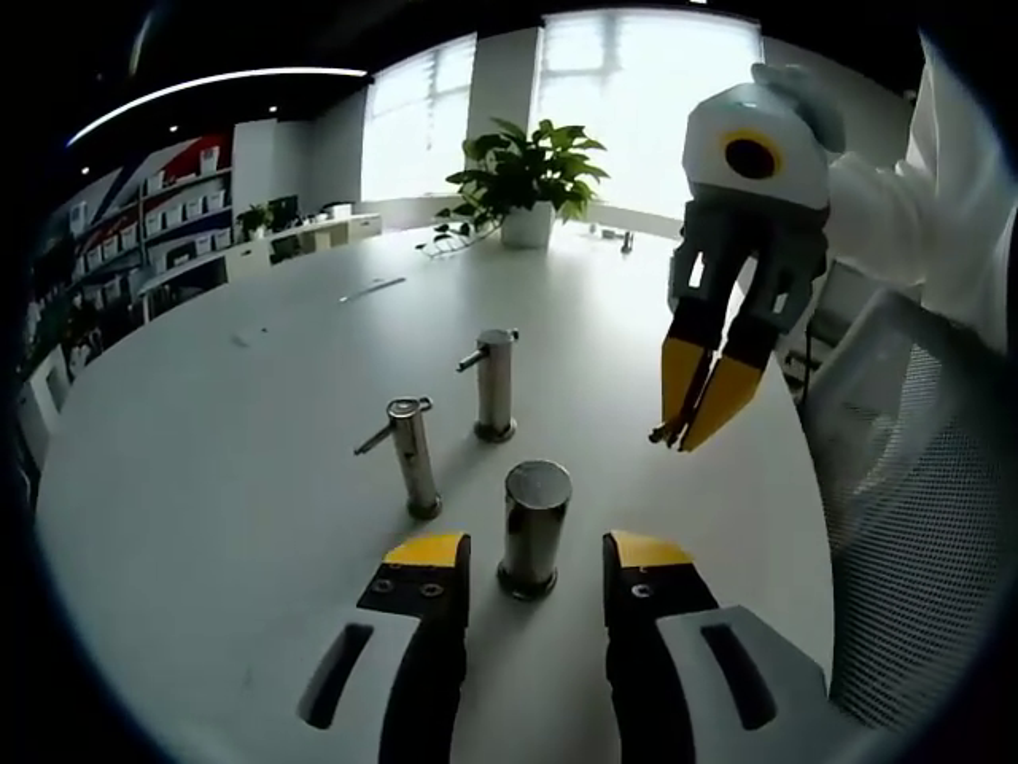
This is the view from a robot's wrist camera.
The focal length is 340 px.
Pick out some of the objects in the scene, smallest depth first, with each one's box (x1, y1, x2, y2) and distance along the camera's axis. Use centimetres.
1. metal cylinder: [498, 460, 573, 600], 9.4 cm
2. metal cylinder: [355, 396, 441, 519], 12.2 cm
3. metal cylinder: [458, 329, 519, 442], 20.0 cm
4. green potted plant: [418, 119, 608, 248], 69.3 cm

